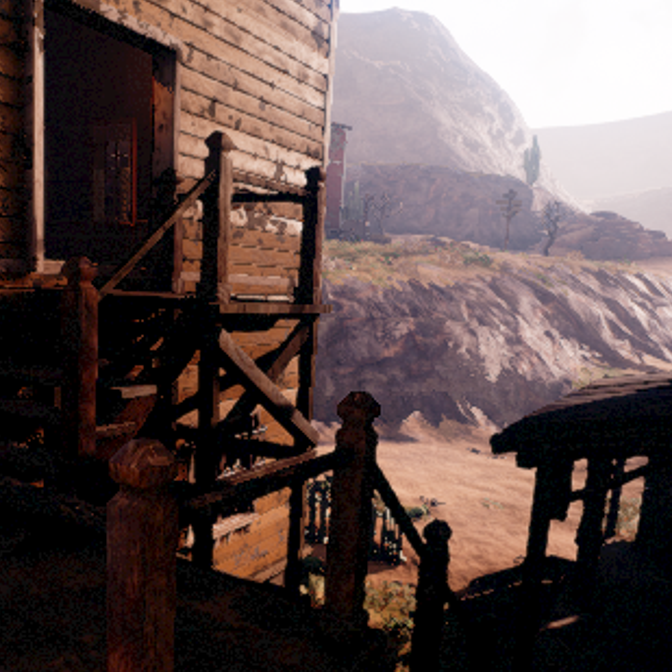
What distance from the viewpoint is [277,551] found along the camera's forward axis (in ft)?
32.3

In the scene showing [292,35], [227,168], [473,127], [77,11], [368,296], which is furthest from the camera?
[473,127]

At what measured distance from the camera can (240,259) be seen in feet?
27.8

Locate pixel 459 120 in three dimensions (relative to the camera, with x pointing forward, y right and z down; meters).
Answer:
(76.35, 12.88, -22.08)

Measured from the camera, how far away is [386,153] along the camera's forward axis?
232 ft

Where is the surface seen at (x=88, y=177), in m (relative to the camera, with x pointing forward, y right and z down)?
(12.19, -4.28, -2.67)

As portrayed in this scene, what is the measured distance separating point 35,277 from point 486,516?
12.2 m

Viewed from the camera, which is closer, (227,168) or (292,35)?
(227,168)

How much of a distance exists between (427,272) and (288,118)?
2237 centimetres

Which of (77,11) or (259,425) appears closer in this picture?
(77,11)

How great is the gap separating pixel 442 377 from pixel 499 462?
19.7 ft

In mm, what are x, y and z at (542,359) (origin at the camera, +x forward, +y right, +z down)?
(28810, 8408, 1116)

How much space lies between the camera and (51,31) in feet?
40.3

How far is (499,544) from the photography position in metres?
13.8

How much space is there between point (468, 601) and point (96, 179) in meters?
9.24

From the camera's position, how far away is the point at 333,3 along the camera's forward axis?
9794 mm

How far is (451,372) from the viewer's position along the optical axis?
26.6m

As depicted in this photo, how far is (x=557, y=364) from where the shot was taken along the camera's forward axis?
28.8 meters

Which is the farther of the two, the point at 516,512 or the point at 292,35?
the point at 516,512

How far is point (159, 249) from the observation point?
7309mm

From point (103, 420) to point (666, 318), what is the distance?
34246mm

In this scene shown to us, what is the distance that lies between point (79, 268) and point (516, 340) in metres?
26.5

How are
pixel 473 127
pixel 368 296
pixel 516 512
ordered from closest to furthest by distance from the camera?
pixel 516 512, pixel 368 296, pixel 473 127
